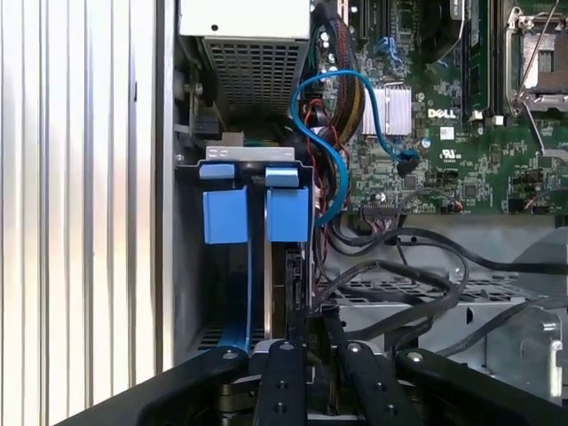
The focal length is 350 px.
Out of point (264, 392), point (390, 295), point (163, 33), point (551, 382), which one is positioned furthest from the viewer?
point (390, 295)

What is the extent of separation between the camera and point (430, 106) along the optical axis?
322 millimetres

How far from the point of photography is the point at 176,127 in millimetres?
170

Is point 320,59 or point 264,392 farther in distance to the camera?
point 320,59

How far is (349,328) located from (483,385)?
0.153 meters

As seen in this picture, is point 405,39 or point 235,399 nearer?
point 235,399

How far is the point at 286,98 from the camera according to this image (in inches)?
9.91

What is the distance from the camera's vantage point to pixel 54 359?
0.303 m

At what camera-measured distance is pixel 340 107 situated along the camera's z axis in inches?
10.00

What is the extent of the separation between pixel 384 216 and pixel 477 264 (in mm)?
101

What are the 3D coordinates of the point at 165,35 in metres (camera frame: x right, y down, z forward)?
(-0.054, -0.083, 0.158)

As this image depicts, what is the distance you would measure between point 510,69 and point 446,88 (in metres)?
0.065

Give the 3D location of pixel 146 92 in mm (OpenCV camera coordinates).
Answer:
(-124, -113, 317)

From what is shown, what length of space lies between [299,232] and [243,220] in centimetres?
2.8

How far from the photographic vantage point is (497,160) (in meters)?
0.325

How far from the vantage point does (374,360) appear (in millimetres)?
99

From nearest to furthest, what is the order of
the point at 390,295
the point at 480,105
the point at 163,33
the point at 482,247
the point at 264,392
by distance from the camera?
the point at 264,392, the point at 163,33, the point at 390,295, the point at 480,105, the point at 482,247

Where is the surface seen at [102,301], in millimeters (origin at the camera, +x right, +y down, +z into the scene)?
(-160, 74, 308)

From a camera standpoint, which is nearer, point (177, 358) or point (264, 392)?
point (264, 392)

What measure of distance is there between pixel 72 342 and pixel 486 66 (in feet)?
1.410

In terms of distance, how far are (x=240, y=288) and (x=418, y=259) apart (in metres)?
0.170

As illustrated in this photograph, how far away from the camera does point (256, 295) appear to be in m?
0.214

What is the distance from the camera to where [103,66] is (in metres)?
0.313
